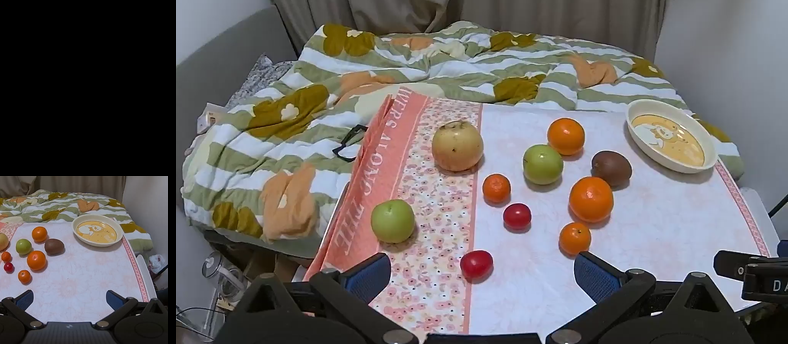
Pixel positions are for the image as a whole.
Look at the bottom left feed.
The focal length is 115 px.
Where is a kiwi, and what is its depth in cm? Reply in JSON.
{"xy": [54, 245], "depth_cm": 35.1}
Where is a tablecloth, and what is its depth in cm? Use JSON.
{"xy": [82, 274], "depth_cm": 32.4}
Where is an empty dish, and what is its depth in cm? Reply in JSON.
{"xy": [97, 230], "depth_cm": 44.0}
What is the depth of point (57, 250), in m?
0.355
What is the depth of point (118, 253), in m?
0.371
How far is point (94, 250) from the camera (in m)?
0.381
